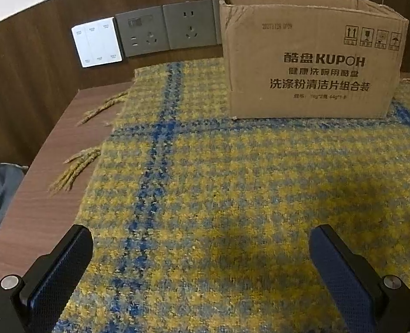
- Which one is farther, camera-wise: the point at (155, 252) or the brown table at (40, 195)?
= brown table at (40, 195)
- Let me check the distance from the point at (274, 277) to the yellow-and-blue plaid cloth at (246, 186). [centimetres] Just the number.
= 9.8
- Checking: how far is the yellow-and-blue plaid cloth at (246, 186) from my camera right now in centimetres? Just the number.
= 26.1
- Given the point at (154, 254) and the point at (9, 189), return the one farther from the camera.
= point at (9, 189)
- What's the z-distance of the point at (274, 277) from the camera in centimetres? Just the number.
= 19.3
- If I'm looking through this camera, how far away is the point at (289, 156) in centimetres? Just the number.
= 28.3
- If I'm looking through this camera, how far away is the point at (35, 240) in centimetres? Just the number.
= 25.0
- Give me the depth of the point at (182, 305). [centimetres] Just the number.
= 18.5
